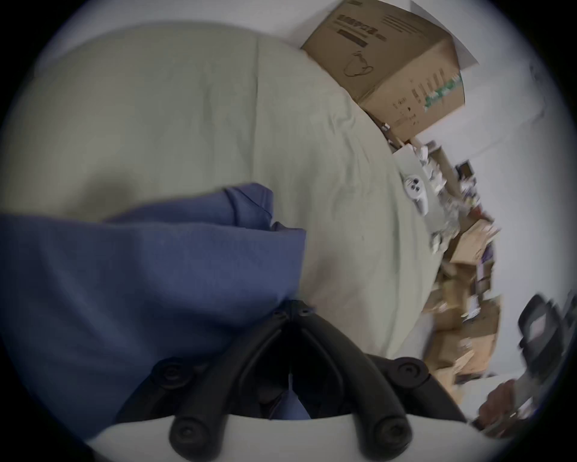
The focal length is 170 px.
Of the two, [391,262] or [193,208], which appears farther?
[391,262]

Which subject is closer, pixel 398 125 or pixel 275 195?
pixel 275 195

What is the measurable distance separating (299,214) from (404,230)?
21.5 centimetres

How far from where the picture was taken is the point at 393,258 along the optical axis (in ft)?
0.66

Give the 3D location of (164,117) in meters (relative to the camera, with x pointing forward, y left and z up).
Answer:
(0.091, 0.099, 0.091)

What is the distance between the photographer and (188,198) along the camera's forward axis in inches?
3.54

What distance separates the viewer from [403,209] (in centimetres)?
27.0

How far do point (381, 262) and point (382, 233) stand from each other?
0.126 feet

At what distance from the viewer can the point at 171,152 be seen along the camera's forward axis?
89mm

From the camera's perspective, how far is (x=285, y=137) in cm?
15.1

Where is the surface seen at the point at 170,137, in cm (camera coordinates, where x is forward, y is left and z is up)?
(9.1, 8.5, 6.8)

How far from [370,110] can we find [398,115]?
17.1cm

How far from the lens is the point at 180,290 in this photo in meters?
0.08

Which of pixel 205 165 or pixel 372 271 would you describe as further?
pixel 372 271

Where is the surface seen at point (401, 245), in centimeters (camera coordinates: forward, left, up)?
(22.2, -17.0, -2.1)

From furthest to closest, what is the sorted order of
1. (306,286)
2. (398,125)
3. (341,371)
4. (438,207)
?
(398,125)
(438,207)
(306,286)
(341,371)

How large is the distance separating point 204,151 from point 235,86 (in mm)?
118

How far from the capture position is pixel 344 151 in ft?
0.67

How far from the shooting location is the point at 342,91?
35.8 cm

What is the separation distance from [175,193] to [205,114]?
0.08 meters

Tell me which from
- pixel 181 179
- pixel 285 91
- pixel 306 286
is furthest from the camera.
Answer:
pixel 285 91

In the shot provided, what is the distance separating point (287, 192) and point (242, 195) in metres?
0.04

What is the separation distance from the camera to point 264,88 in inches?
6.57
